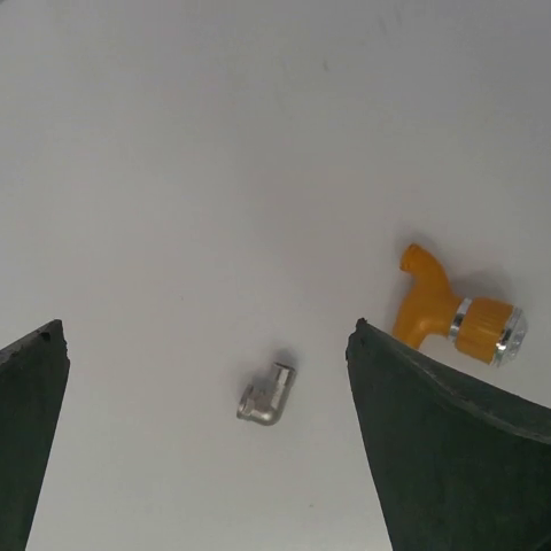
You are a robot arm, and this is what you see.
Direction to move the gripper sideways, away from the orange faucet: left.
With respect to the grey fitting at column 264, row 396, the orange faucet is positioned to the right in the frame.
